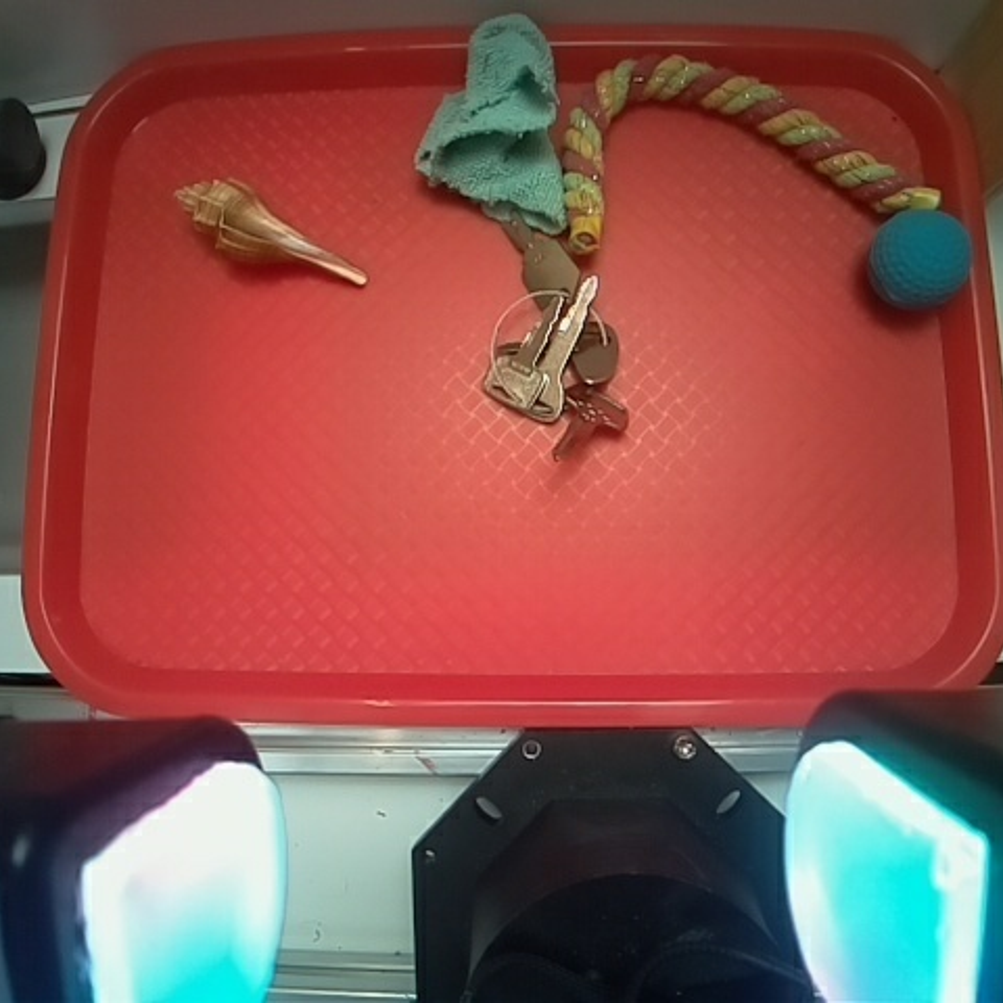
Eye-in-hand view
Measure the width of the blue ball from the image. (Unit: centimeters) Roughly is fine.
~4 cm
